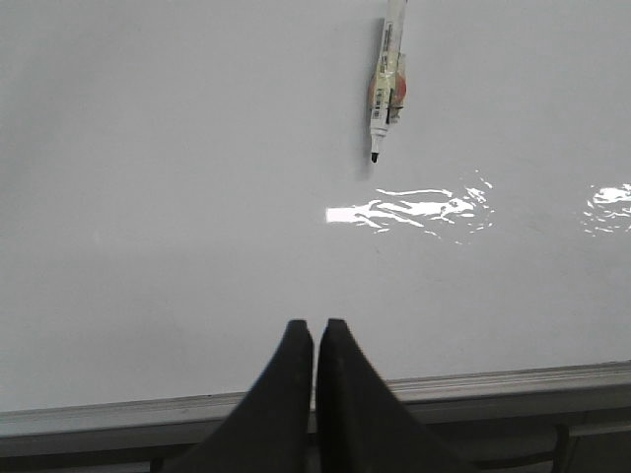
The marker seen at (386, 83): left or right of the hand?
Right.

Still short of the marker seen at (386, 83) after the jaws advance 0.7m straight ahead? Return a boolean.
False

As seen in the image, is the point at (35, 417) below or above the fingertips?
Below.

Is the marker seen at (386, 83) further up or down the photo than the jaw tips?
Up.

